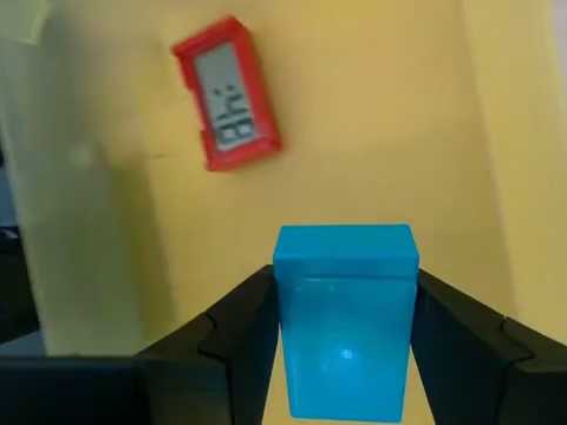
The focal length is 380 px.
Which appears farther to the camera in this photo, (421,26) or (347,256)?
(421,26)

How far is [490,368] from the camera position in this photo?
0.199ft

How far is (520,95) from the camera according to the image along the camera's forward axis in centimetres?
14.7

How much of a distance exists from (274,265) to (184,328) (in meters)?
0.029

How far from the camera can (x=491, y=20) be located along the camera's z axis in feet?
0.488

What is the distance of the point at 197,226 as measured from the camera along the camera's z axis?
200 millimetres

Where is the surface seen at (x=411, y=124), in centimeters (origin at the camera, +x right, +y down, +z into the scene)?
(5.5, -3.8, 16.1)

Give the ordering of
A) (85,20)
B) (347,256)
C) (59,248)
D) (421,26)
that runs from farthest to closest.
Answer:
1. (85,20)
2. (59,248)
3. (421,26)
4. (347,256)

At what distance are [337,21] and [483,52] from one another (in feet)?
0.207

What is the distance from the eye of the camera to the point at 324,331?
9.8cm

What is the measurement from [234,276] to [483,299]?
11.6 centimetres

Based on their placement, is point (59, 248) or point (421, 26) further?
point (59, 248)

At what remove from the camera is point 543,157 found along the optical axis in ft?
0.478

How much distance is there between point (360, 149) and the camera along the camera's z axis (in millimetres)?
169

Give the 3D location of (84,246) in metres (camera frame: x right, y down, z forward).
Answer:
(-0.099, 0.017, 0.196)

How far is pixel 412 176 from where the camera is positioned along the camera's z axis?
16.3cm

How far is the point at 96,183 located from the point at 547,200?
21.1 centimetres
